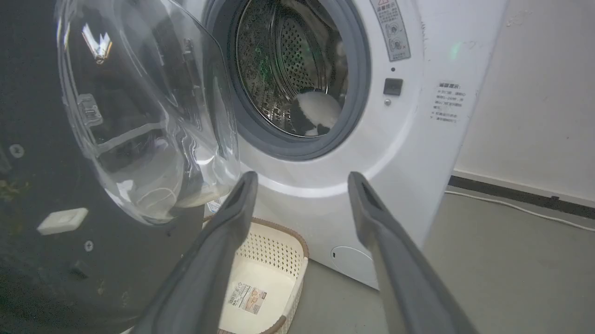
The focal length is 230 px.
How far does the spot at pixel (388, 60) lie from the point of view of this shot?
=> 0.291 m
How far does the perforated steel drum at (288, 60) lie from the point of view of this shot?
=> 0.736 m
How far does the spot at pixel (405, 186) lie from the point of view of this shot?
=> 0.348 m
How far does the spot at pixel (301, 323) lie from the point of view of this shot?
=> 0.498 m
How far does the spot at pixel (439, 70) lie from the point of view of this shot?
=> 0.253 m
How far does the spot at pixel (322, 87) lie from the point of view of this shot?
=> 0.747 m
